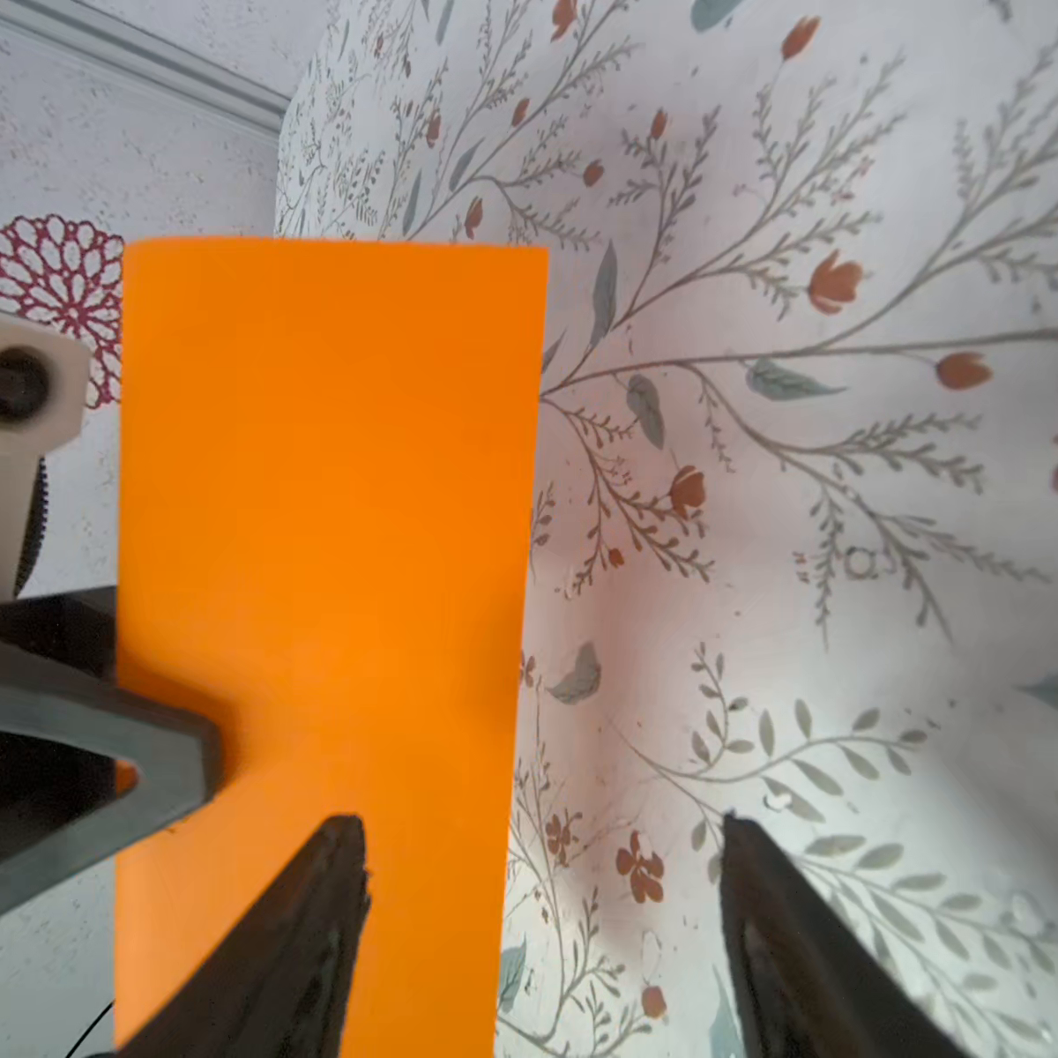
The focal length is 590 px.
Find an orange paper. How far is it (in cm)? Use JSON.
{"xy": [331, 368], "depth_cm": 11.9}
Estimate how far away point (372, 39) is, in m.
0.374
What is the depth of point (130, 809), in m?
0.122
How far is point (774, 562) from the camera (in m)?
0.130
